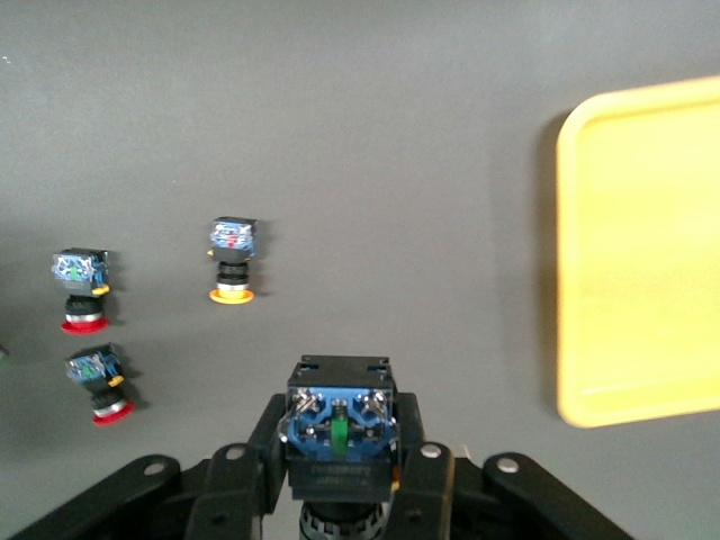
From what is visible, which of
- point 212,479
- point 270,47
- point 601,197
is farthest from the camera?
point 601,197

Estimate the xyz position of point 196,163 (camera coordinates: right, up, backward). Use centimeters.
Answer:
(-15.2, 9.8, -39.5)

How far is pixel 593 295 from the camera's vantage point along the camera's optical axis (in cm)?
44.1

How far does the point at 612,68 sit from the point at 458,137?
14.6cm

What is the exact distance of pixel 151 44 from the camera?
365mm

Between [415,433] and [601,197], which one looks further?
[601,197]

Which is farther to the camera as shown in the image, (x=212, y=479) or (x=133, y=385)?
(x=133, y=385)

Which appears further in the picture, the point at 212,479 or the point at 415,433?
the point at 415,433

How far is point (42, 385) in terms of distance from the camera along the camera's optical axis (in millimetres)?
454

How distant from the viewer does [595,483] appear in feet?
1.69

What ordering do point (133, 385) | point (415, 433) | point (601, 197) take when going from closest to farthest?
1. point (415, 433)
2. point (601, 197)
3. point (133, 385)

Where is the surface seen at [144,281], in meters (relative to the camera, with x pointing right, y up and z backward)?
(-0.215, -0.010, -0.426)

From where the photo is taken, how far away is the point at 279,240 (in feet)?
1.37

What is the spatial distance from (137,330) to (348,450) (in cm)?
38.9

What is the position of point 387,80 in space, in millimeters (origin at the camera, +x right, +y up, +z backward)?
(21, 167, -379)

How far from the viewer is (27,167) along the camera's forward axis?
391 millimetres

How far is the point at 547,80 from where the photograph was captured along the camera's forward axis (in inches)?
15.04

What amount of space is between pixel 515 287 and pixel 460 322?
0.07 m

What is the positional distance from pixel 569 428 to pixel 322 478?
45.8 cm

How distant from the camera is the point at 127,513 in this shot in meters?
0.10

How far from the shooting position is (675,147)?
401 mm

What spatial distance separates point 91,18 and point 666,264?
57.4 centimetres

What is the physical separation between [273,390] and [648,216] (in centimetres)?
41.7
